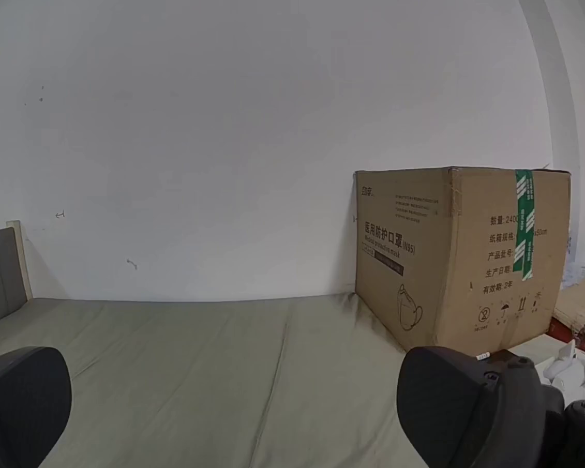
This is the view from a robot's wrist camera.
From where this photo was taken, how far away is point (51,17)? Reply in plain English.
Its depth is about 79.9cm.
Which one is less deep in the scene, point (63,8) or point (188,377)? Reply in plain English.
It looks like point (188,377) is nearer.
Please give distance of point (253,141) from point (63,8). Reply in plain English.
It's about 118.4cm.
I'd like the distance from the camera to point (253,141). Reply in plain English.
Approximately 108.3cm.
What is the depth value of point (212,129)? Reply in plain English.
The depth is 104.9cm.
distance camera point (35,237)
Reply in plain English.
Looks like 98.1cm.
what's the real distance point (188,377) to point (51,17)
Reply in plain English.
It's about 166.3cm.
